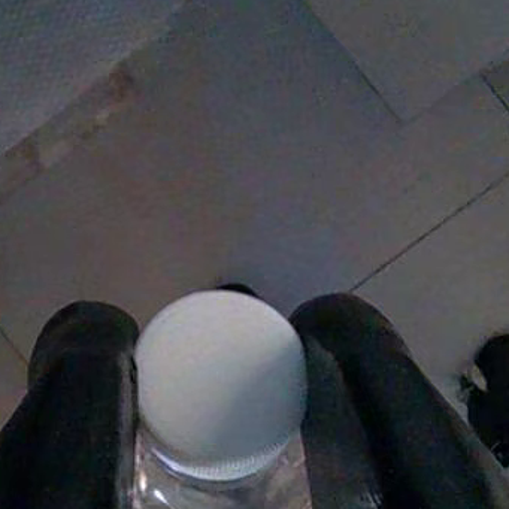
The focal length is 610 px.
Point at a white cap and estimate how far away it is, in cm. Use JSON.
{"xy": [223, 388], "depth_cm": 8.6}
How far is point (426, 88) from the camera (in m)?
0.530
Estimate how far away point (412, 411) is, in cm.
6.8
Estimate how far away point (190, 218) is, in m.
0.638
